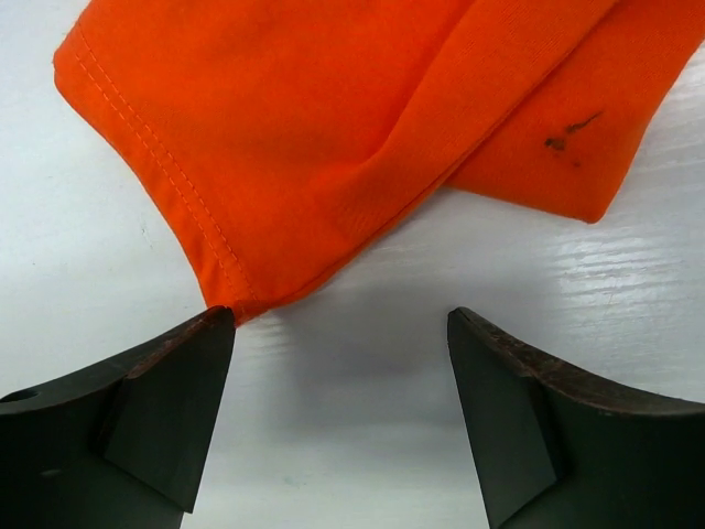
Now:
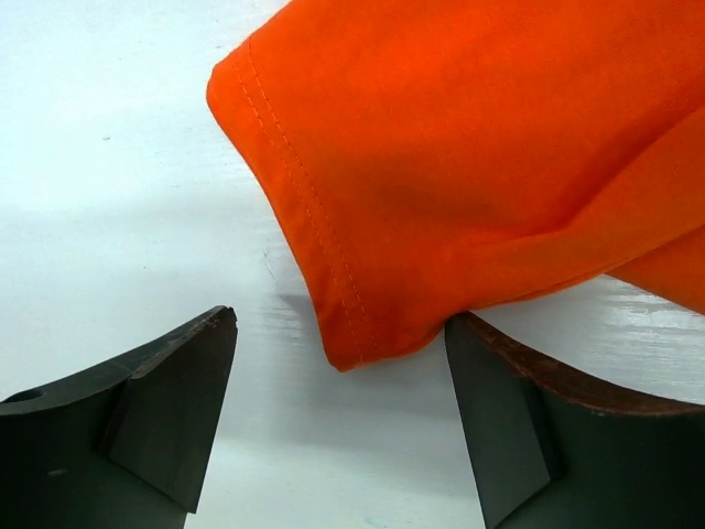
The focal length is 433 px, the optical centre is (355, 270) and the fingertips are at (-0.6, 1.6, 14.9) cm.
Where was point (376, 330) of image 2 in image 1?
[254, 283]
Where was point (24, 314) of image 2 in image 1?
out of view
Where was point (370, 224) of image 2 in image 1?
[230, 181]
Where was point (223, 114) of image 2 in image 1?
[71, 93]
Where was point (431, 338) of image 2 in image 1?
[316, 285]
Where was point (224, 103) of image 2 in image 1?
[69, 82]
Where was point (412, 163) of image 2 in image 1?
[249, 112]
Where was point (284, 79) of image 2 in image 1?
[114, 50]
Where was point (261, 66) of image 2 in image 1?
[92, 41]
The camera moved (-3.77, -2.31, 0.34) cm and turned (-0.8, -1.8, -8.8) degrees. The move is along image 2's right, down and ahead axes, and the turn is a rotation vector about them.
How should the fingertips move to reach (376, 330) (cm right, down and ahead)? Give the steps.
In image 1: (254, 283)
Lens distortion: small
Without the rotation = (254, 283) rotated by (0.8, 1.8, 8.8) degrees = (268, 262)
Shift in x = 268 - 376 = -108 px
Pixels from centre = 268 - 355 = -87 px
Depth = (focal length * move right - pixels from centre * move ahead) / shift = (433 * (-3.77) - (-87) * 0.34) / (-108) = (-1632.41 - (-29.58)) / (-108) = -1602.83 / (-108) = 14.8 cm
Right of the camera = (x - centre x) * depth / focal length = (376 - 355) * 14.8 / 433 = 0.7 cm
Down from the camera = (y - centre y) * depth / focal length = (330 - 270) * 14.8 / 433 = 2.1 cm
Offset = (right, down, depth) - fingertips = (0.7, 2.1, 14.8) - (-0.6, 1.6, 14.9) = (1.3, 0.5, -0.1) cm
Between the fingers? yes
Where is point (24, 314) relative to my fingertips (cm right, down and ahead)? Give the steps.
In image 1: out of view, so can't triangulate
Estimated depth ≈ 20.7 cm
Right of the camera ≈ -16.1 cm
Down from the camera ≈ 2.1 cm
Offset = (right, down, depth) - fingertips = (-16.1, 2.1, 20.7) - (-0.6, 1.6, 14.9) = (-15.5, 0.5, 5.8) cm
Between the fingers? no
